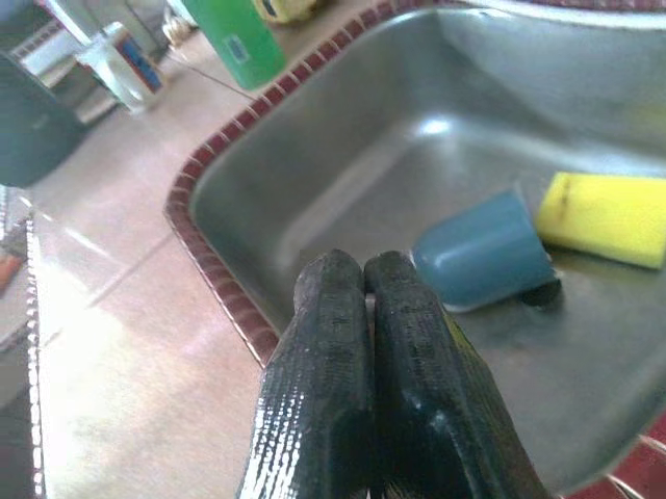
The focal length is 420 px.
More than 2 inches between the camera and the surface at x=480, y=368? yes
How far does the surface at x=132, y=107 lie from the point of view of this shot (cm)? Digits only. 58.6
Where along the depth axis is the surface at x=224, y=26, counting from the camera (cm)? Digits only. 41.0
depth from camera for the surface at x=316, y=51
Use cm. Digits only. 44.4
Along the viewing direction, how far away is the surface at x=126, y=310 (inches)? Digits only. 12.4
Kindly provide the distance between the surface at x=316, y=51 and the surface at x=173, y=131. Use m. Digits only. 0.188
